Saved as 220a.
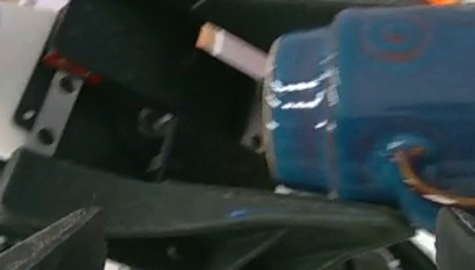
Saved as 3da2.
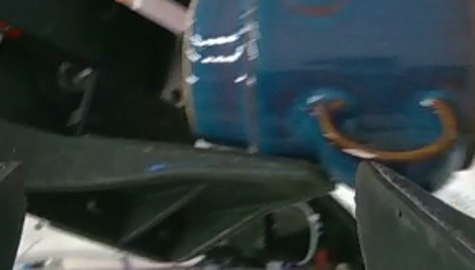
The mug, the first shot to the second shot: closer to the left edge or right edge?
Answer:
Left edge
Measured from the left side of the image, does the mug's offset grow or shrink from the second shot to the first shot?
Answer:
Grow
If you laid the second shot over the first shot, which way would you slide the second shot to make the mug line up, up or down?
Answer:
Down
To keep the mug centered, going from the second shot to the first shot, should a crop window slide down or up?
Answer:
Down
